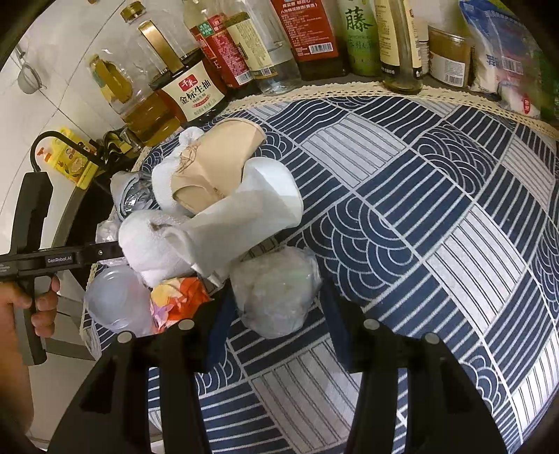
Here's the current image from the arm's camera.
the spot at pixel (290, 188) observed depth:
5.2 inches.
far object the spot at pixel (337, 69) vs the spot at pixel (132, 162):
The spot at pixel (132, 162).
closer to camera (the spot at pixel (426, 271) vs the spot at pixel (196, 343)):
The spot at pixel (196, 343).
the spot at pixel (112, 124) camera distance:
18.3 inches.
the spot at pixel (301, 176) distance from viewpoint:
7.2 inches.
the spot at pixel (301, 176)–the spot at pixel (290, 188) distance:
2.2 inches.
